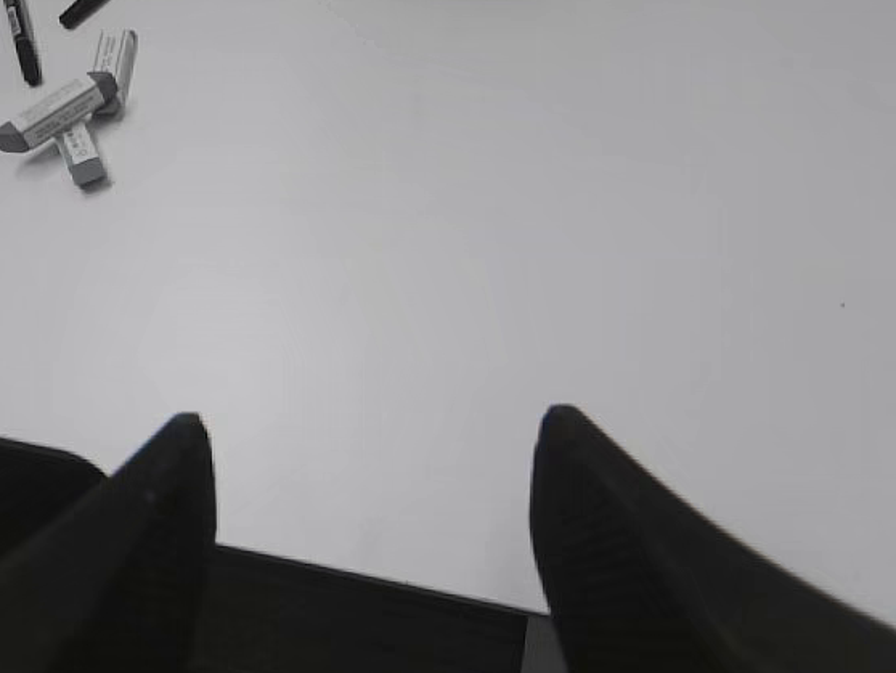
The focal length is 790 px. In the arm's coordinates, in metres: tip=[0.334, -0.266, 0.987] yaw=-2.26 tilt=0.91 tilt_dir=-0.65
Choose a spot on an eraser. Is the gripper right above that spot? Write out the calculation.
Eraser: at (90, 90)
Going straight down, the gripper lands at: (398, 631)
Offset right in the picture: about -0.148 m
Offset up in the picture: about 0.249 m
Picture right, in the arm's axes = (cos(yaw), sin(yaw)) = (cos(-2.26), sin(-2.26)) = (-0.636, -0.772)
Picture up, in the arm's axes = (-sin(yaw), cos(yaw)) = (0.772, -0.636)
Move = offset right * picture right + offset up * picture up = -0.148 * (-0.636, -0.772) + 0.249 * (0.772, -0.636) = (0.286, -0.044) m
Goal = tip + move = (0.334, -0.266) + (0.286, -0.044) = (0.620, -0.310) m
Distance to move = sqrt(0.286^2 + (-0.044)^2) = 0.289 m
Lined up (within 0.02 m)? 0.289 >= 0.02, so no
